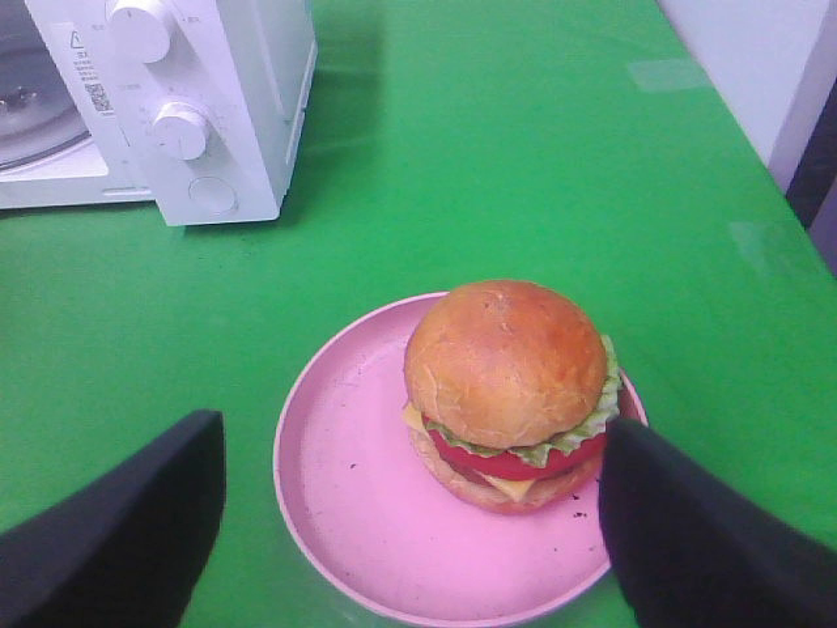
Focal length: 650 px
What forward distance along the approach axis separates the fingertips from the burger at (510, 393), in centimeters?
The burger at (510, 393) is 18.3 cm ahead.
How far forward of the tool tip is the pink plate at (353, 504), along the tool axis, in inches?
That'd be 8.3 in.
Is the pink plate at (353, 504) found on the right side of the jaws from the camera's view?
No
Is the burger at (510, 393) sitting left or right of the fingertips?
Easy: right.
